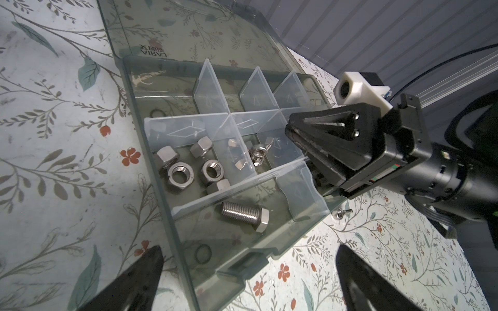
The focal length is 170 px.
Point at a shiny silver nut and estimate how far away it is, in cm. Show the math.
Pixel: (201, 147)
Endpoints: (192, 154), (210, 140)
Apparent size = sqrt((210 - 192)**2 + (154 - 140)**2) = 23 px
Physical size ~ 2.3 cm
Distance = focal length * physical size / apparent size = 170 * 2.3 / 23 = 17.0 cm
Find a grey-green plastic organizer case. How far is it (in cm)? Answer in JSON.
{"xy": [191, 100], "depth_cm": 21.9}
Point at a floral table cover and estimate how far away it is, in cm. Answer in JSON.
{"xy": [80, 219], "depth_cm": 13.0}
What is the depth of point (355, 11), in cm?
40.5
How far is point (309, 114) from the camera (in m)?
0.181
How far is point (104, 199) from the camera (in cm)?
14.2
